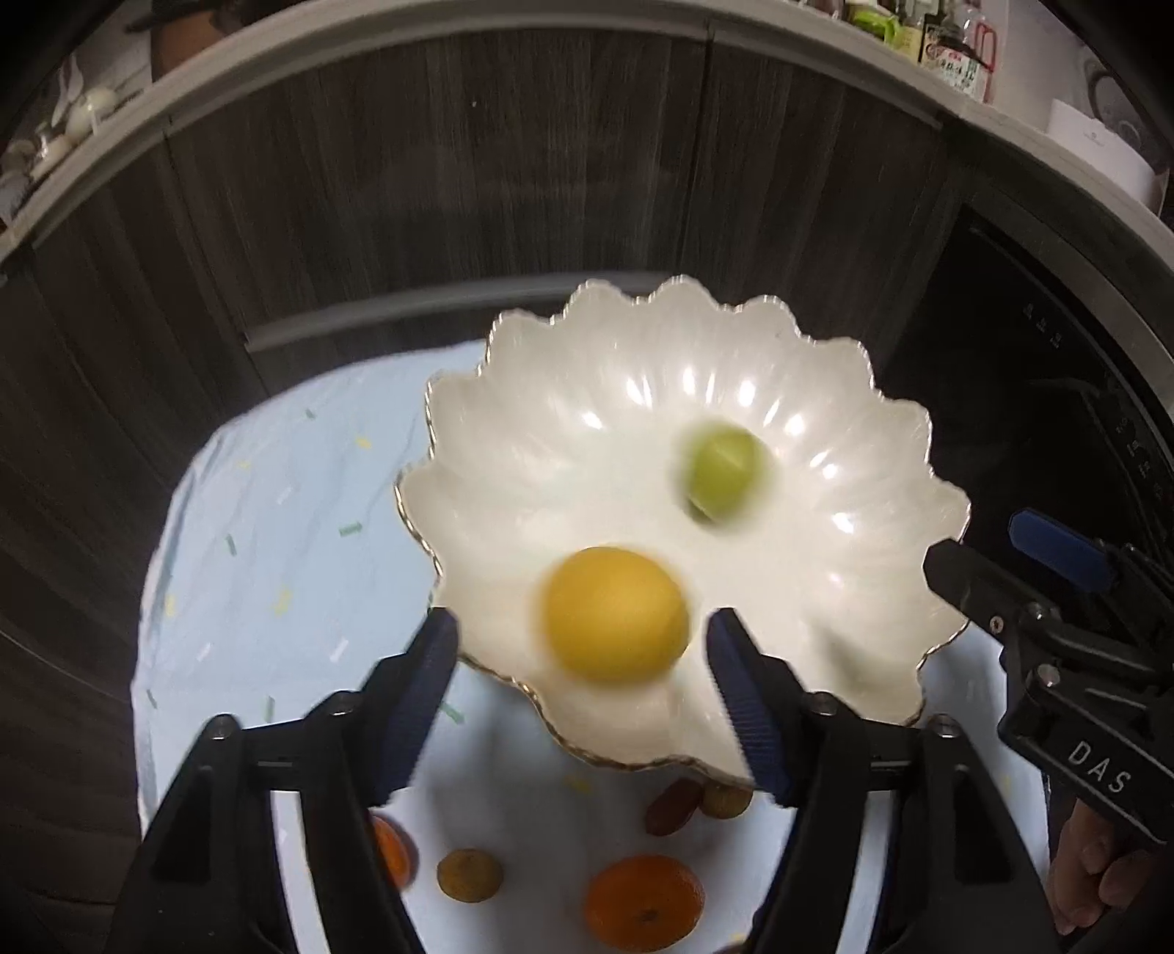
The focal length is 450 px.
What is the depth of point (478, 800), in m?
0.16
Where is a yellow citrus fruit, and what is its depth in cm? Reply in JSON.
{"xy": [615, 613], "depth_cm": 15.7}
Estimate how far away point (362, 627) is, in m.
0.20
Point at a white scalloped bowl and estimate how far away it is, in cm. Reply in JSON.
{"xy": [844, 412], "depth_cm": 24.5}
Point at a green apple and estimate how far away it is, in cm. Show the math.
Pixel: (723, 467)
Endpoints: (715, 524), (732, 425)
Apparent size = √((732 − 715)² + (524 − 425)²) = 100 px
Real size ≈ 5.1 cm
Distance from the camera = focal length × real size ÷ apparent size = 450 × 5.1 ÷ 100 = 22.9 cm
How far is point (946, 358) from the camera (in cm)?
47.2
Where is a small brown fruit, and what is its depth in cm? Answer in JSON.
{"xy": [470, 874], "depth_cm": 12.8}
